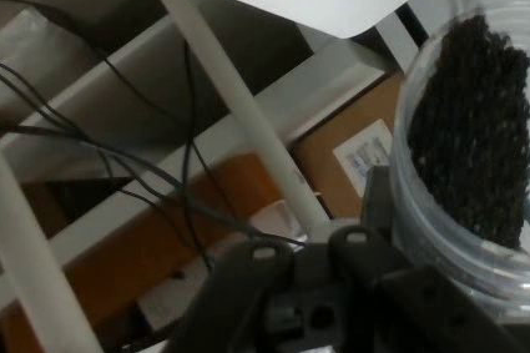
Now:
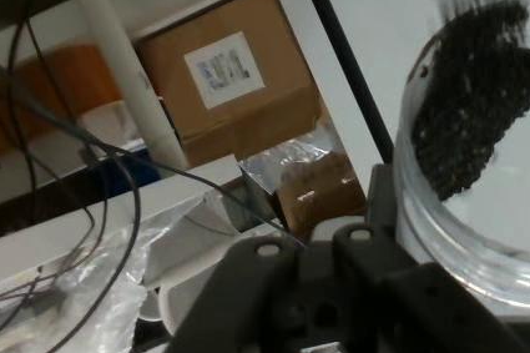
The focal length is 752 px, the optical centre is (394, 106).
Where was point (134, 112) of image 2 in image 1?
[293, 209]
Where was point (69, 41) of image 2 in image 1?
[230, 152]
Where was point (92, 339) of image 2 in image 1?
out of view
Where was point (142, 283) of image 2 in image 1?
out of view
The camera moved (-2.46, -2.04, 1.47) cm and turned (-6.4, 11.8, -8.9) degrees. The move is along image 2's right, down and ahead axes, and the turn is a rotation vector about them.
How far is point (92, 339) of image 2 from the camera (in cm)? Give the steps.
Match in image 1: out of view, so can't triangulate
Depth by eye ≈ 160.8 cm
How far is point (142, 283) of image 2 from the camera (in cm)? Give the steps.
Match in image 1: out of view, so can't triangulate
Depth by eye ≈ 186.1 cm
